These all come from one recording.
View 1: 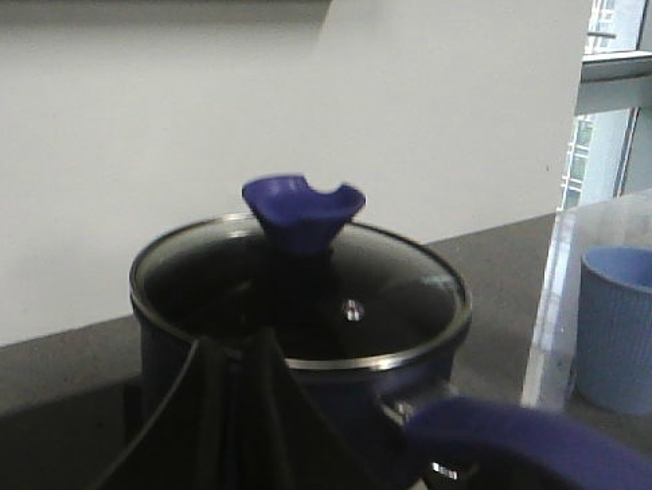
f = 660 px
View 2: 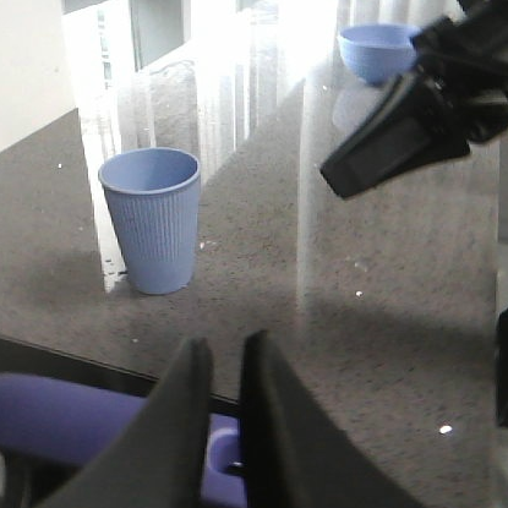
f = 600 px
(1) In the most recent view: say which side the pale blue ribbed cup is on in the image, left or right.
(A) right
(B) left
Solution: (B) left
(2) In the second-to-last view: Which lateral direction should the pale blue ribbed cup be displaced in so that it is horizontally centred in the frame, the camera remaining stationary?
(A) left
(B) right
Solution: (A) left
